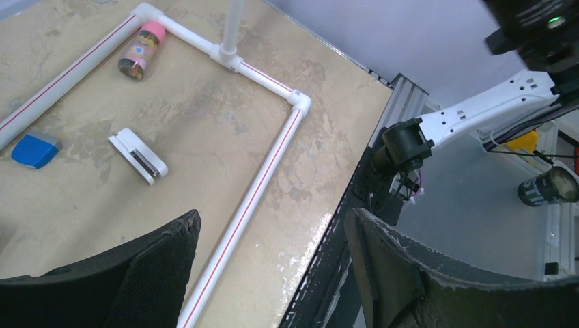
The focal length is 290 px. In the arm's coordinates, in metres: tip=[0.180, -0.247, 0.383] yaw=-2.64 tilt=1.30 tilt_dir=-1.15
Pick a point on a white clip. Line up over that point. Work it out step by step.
White clip: pixel (137, 154)
Spot straight below the gripper: (222, 280)
Error right in the picture ≈ -0.161 m
Error up in the picture ≈ 0.187 m
Picture right, in the arm's axes = (cos(yaw), sin(yaw)) = (cos(-2.64), sin(-2.64)) = (-0.877, -0.481)
Picture up, in the arm's axes = (-sin(yaw), cos(yaw)) = (0.481, -0.877)
Move = error right × picture right + error up × picture up = -0.161 × (-0.877, -0.481) + 0.187 × (0.481, -0.877) = (0.231, -0.087) m
Target = tip + move = (0.180, -0.247) + (0.231, -0.087) = (0.411, -0.334) m
Length of the move = √(0.231² + (-0.087)²) = 0.247 m
Lined up before the move (within 0.02 m)? 0.247 ≥ 0.02, so no
